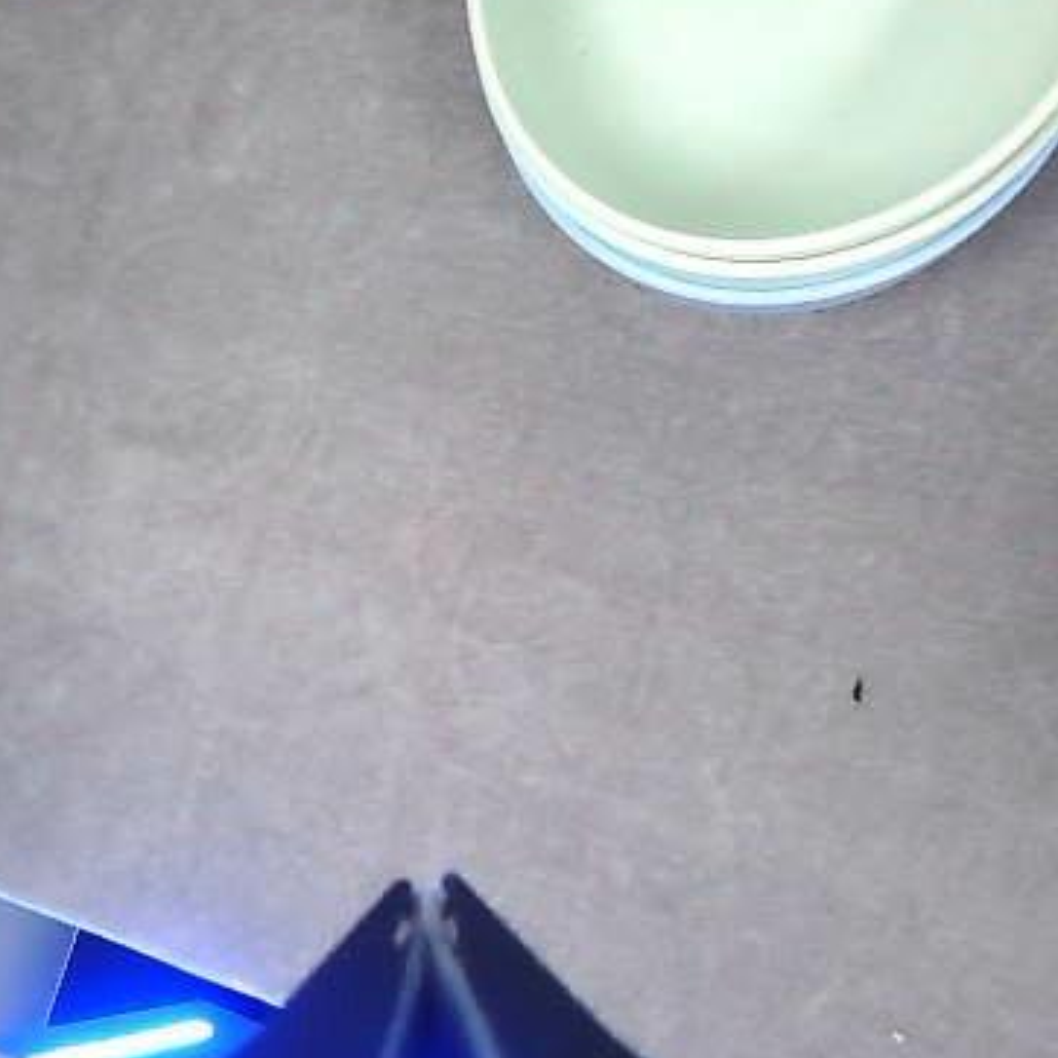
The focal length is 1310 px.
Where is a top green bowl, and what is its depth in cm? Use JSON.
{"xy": [729, 109], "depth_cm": 35.0}
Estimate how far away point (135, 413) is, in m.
0.392
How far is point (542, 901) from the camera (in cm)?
35.3
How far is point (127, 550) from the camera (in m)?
0.390
